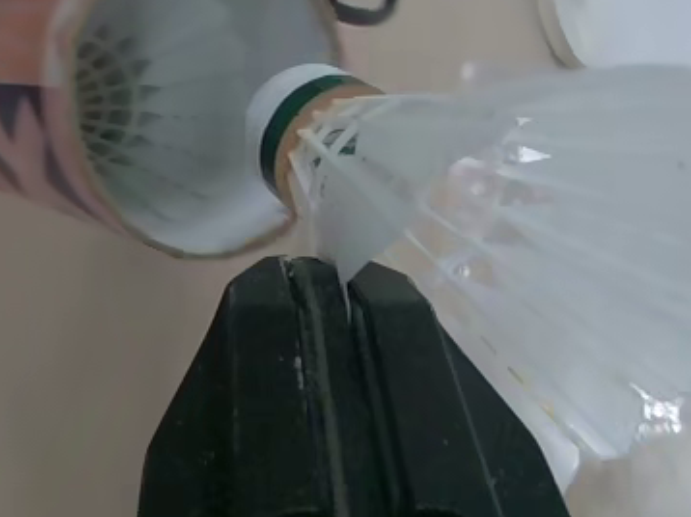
Find the depth of the spot at <406, 415>. In m, please. No need to be exact. Answer in a sentence.
Answer:
The distance between the lens and the spot at <406, 415> is 0.06 meters.
Hey, which is nearer the camera, the spot at <180, 147> or the spot at <85, 176>? Answer in a sentence.
Answer:
Looking at the spot at <180, 147> and the spot at <85, 176>, what sits nearer the lens is the spot at <85, 176>.
camera to the spot at <471, 406> distance pls
In m, please. No need to be exact. Answer in a sentence.
Answer:
From the viewpoint of this photo, the spot at <471, 406> is 0.07 meters away.
